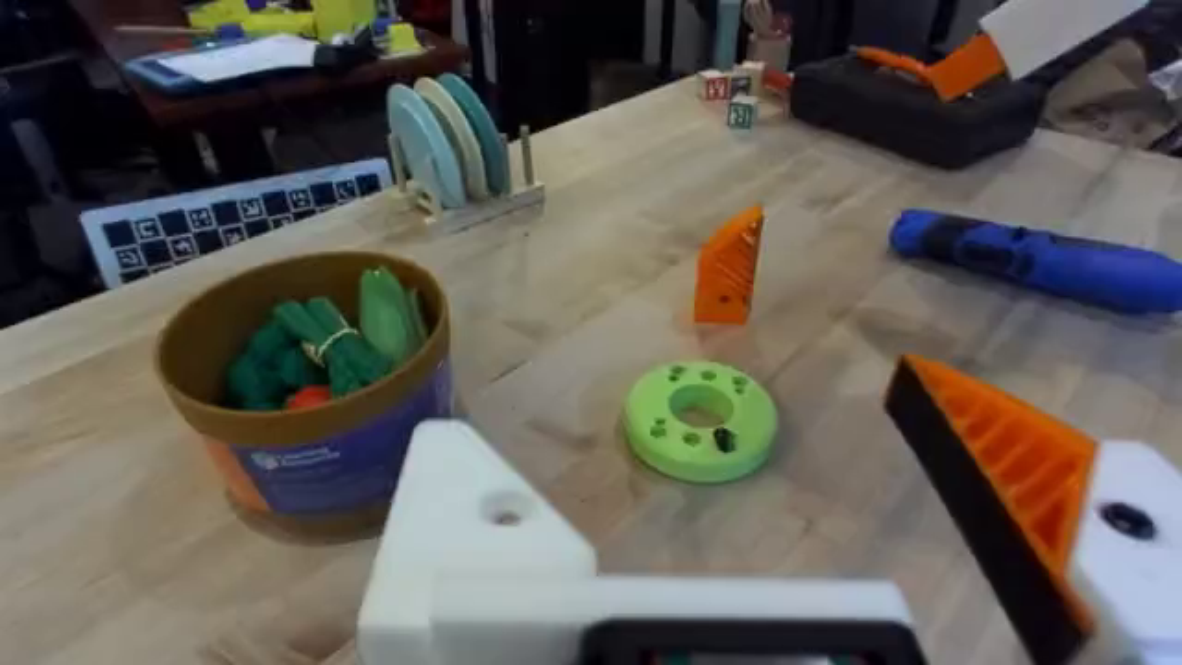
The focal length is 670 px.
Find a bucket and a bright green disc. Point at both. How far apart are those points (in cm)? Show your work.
Bucket: at (305, 460), depth ≈ 30.0 cm
Bright green disc: at (699, 409), depth ≈ 41.8 cm
Offset in the image plane ≈ 19.5 cm
Depth offset = 41.8 - 30.0 = 11.8 cm
Straight-line distance = √(offset in the image plane² + depth offset²) = √(19.5² + 11.8²) = 22.8 cm
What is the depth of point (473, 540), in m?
0.10
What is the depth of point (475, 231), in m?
0.62
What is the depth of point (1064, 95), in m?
1.22
